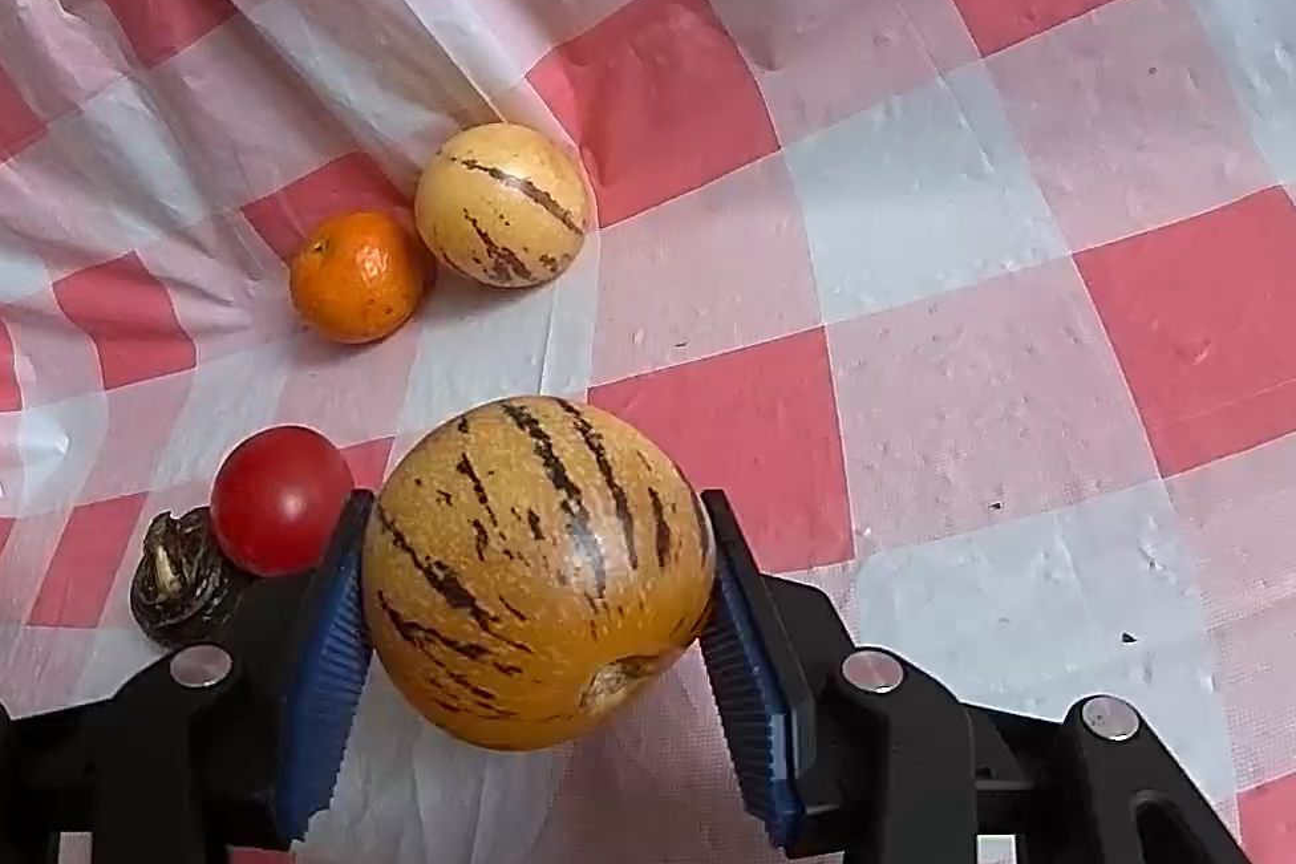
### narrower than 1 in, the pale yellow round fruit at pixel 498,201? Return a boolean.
false

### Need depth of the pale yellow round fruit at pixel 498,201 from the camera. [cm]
20.8 cm

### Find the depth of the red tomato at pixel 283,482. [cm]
18.1 cm

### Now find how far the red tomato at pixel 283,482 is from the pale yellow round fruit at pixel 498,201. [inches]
3.5 in

